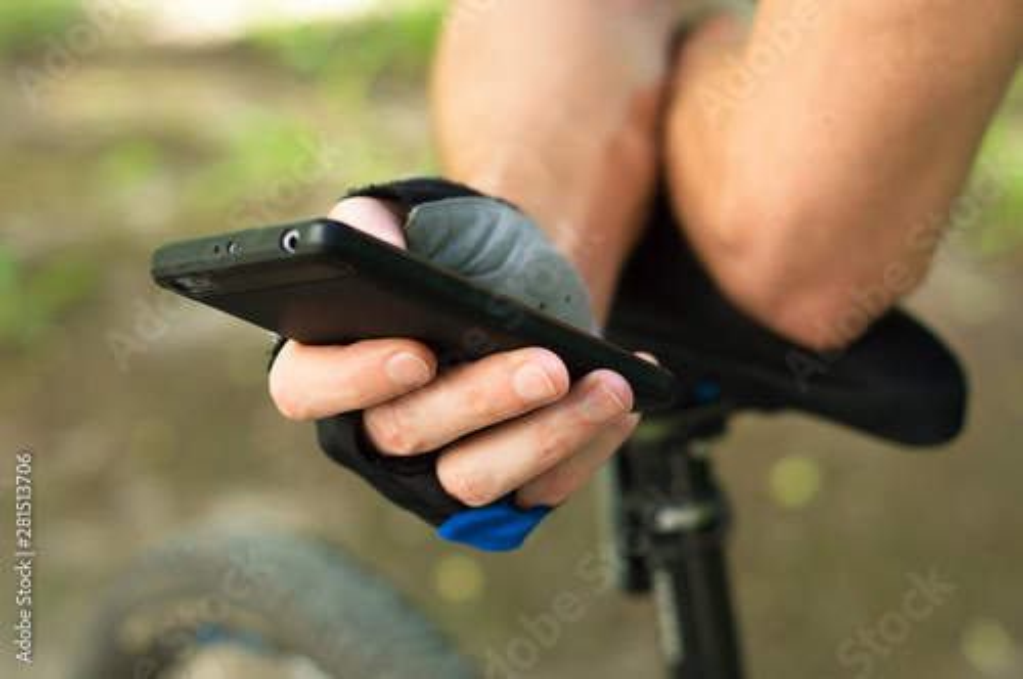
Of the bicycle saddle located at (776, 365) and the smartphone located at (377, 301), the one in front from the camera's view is the smartphone.
